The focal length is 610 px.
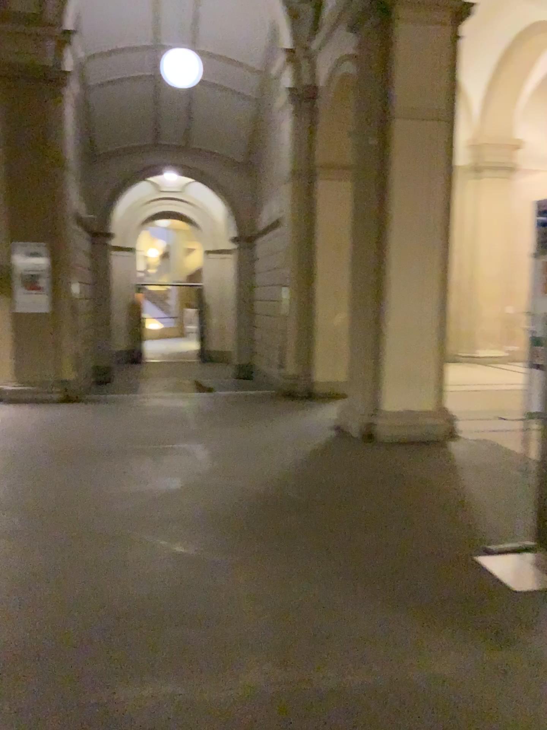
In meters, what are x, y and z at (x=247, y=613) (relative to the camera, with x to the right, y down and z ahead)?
(-0.11, 1.14, 2.70)

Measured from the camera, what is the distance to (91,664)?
2318 millimetres

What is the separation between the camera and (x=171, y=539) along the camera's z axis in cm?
351

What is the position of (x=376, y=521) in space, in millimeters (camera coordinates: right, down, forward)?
(652, 1036, 3822)

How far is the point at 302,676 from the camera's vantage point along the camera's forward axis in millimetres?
2270

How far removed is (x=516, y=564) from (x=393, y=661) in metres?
1.03

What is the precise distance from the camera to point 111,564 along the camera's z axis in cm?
315

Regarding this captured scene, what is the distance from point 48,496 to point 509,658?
3073 mm

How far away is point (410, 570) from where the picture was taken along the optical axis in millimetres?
3156

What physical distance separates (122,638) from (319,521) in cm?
161

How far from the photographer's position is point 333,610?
9.00ft

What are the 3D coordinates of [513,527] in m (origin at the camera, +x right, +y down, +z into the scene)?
(1.49, 1.06, 3.77)

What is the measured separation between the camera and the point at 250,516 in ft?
12.8

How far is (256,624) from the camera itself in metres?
2.61

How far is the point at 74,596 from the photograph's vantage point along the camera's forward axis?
2826 millimetres
